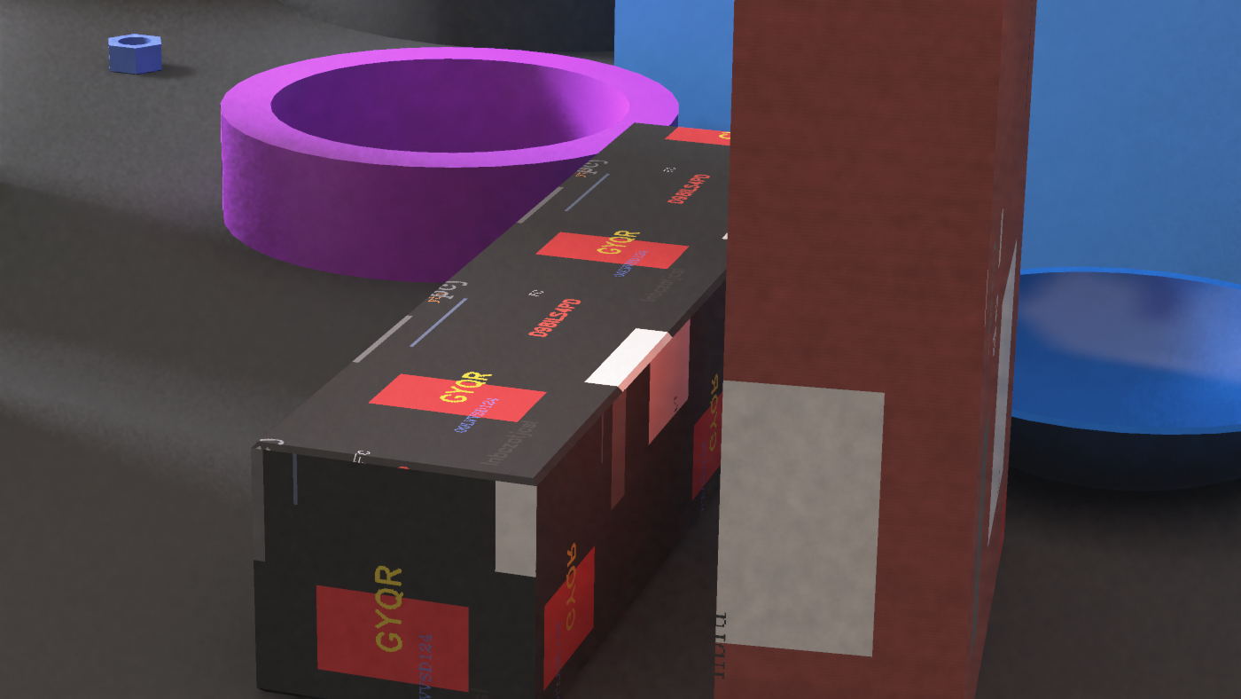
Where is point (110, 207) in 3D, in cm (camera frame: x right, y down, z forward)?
(-10.9, -3.0, 68.2)

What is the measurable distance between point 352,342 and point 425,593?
6.41 inches

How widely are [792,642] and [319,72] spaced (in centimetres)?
29.9

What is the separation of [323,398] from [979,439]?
0.101 m

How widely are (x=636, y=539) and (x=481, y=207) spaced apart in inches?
6.29

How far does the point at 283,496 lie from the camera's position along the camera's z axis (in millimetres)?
448

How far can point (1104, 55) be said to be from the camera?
2.038 ft

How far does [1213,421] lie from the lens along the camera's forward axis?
0.559 m

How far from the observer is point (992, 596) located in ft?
1.612

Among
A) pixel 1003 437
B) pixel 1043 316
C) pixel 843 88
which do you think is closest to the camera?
pixel 843 88

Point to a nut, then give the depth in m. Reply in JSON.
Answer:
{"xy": [135, 54], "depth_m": 0.785}

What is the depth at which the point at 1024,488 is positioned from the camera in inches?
21.21

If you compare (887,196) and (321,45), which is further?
(321,45)

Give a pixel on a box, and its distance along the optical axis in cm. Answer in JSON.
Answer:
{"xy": [507, 447], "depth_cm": 44.6}

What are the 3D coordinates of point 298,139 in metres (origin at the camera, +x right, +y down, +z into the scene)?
(-0.065, -0.043, 0.646)

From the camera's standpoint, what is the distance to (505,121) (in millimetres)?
714

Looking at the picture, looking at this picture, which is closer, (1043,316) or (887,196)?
(887,196)

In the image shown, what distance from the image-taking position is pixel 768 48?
40.4 cm

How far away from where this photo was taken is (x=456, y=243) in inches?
24.99
